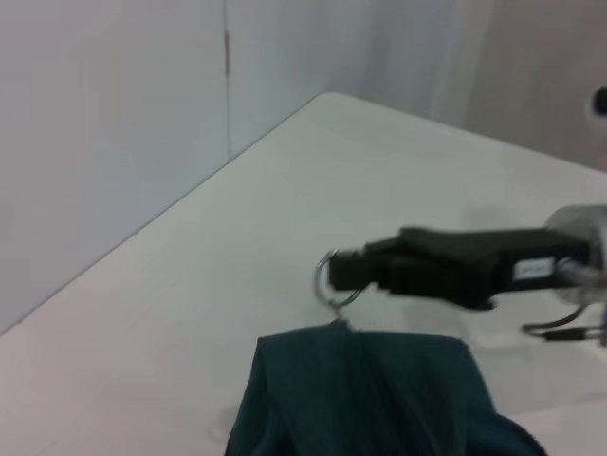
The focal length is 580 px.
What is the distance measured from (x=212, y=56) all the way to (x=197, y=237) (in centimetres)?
16.8

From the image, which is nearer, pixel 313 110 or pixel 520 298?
pixel 520 298

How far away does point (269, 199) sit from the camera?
60.0 centimetres

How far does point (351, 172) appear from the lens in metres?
0.646

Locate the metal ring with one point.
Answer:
(317, 276)

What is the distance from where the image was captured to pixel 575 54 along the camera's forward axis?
1268 millimetres

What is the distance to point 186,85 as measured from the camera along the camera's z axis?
1.712 feet

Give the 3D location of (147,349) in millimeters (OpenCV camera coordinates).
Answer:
(-115, 91, 445)

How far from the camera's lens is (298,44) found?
0.663 meters

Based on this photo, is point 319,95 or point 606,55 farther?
point 606,55

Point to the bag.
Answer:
(370,389)

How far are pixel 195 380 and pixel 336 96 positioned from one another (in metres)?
0.475

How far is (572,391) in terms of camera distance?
435mm

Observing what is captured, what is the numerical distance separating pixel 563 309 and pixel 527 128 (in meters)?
1.000

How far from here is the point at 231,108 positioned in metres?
0.601

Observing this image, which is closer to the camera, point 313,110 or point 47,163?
point 47,163

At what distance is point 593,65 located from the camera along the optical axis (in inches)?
49.68

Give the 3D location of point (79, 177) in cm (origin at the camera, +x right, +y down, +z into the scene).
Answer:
(-17.1, -4.2, 45.5)

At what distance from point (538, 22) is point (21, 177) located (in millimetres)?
1195
